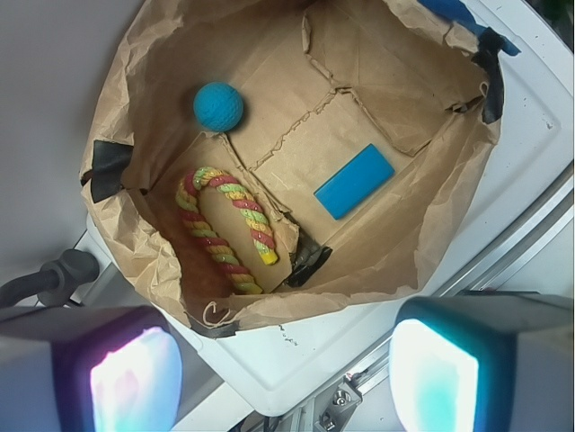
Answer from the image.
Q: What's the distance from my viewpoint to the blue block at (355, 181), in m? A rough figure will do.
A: 0.24 meters
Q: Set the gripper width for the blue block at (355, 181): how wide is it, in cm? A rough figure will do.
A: 3 centimeters
